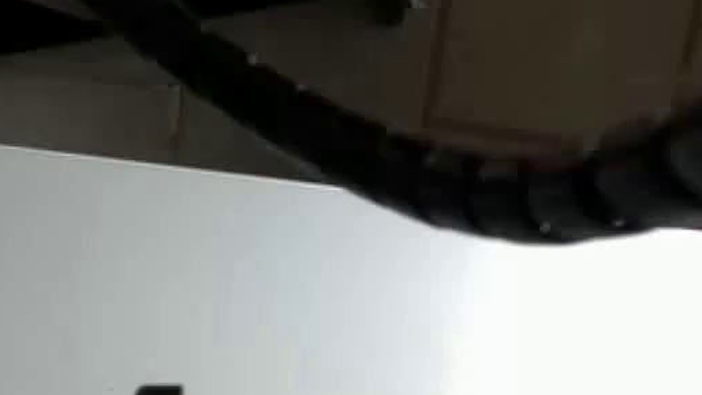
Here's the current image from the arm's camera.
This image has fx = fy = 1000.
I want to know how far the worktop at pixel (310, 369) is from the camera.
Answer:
553 mm
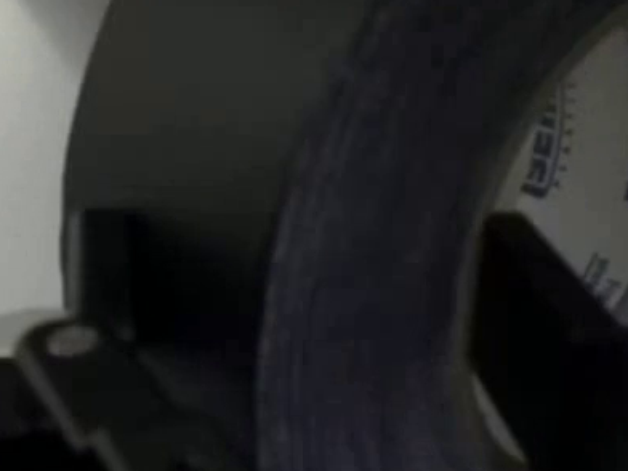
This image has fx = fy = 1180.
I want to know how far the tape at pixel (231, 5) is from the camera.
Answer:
159 mm
